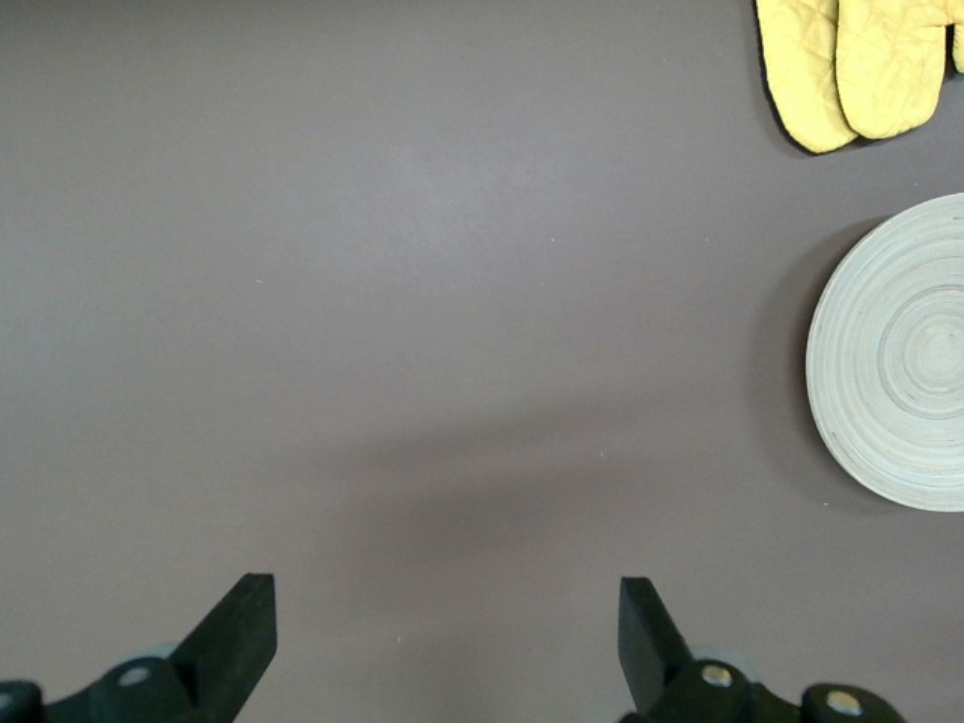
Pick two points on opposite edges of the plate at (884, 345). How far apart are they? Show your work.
Actual size ≈ 26.2 cm
Edges: (884, 223), (884, 496)
Size in the image = 496 - 223 = 273 px
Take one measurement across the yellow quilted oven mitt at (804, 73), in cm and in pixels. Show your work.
Actual size ≈ 5.9 cm
Edges: (766, 79), (833, 69)
Size in the image = √((833 - 766)² + (79 - 69)²) = 68 px
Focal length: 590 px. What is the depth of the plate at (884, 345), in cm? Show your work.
Depth = focal length × actual size / size in the image = 590 × 26.2 / 273 = 56.6 cm
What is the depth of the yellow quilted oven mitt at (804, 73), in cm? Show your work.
Depth = focal length × actual size / size in the image = 590 × 5.9 / 68 = 51.2 cm
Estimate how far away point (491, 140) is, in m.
0.535
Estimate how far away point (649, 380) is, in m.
0.566
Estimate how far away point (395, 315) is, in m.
0.554
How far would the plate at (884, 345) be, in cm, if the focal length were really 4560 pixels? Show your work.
Depth = focal length × actual size / size in the image = 4560 × 26.2 / 273 = 437.6 cm
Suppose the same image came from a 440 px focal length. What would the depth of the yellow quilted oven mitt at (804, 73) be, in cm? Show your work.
Depth = focal length × actual size / size in the image = 440 × 5.9 / 68 = 38.2 cm
